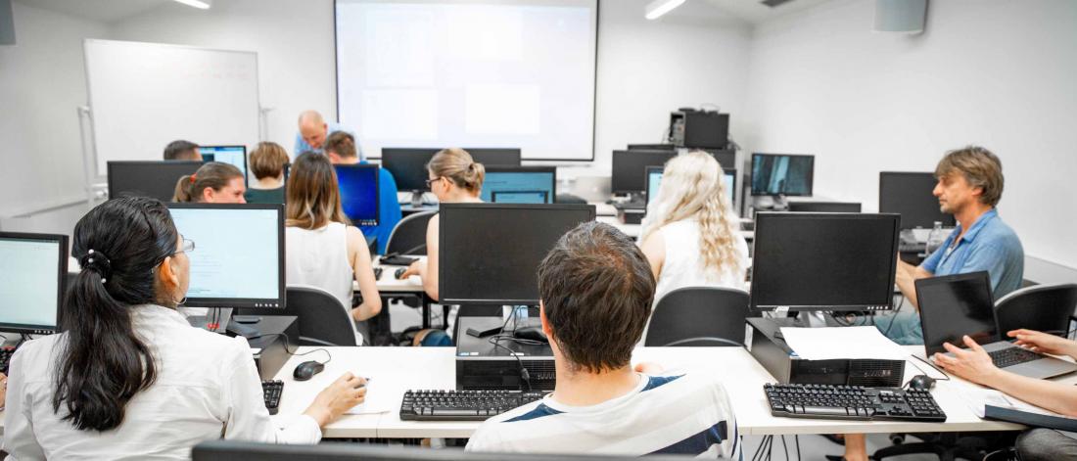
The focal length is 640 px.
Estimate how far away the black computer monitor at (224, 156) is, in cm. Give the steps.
Opposite edges: (198, 151), (248, 151)
Real size ≈ 37.9 cm
Size in pixels = 248 − 198 = 50 px
Depth = focal length × real size ÷ size in pixels = 640 × 37.9 ÷ 50 = 485.1 cm
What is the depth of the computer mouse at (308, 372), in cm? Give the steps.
Opposite edges: (295, 380), (323, 363)
Real size ≈ 9.5 cm
Size in pixels = √((323 − 295)² + (380 − 363)²) = 33 px
Depth = focal length × real size ÷ size in pixels = 640 × 9.5 ÷ 33 = 184.2 cm
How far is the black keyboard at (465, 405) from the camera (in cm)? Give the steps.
Opposite edges: (402, 398), (540, 398)
Real size ≈ 35.0 cm
Size in pixels = 540 − 402 = 138 px
Depth = focal length × real size ÷ size in pixels = 640 × 35.0 ÷ 138 = 162.3 cm
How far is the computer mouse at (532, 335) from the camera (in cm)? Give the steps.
Opposite edges: (512, 332), (546, 337)
Real size ≈ 10.1 cm
Size in pixels = √((546 − 512)² + (337 − 332)²) = 34 px
Depth = focal length × real size ÷ size in pixels = 640 × 10.1 ÷ 34 = 190.1 cm
